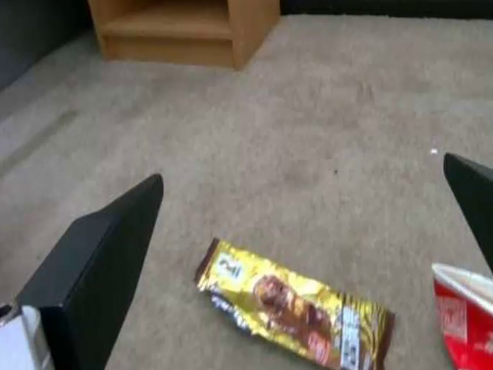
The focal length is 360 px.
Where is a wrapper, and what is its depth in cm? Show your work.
Position in the image: (295, 312)
Edge pixels: (201, 261), (385, 354)
Apparent size = sqrt((385 - 201)^2 + (354 - 261)^2) = 206 px
Physical size ≈ 20.2 cm
Distance = focal length * physical size / apparent size = 360 * 20.2 / 206 = 35.3 cm
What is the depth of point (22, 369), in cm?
6.5
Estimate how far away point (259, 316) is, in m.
0.349
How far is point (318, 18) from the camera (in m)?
1.008
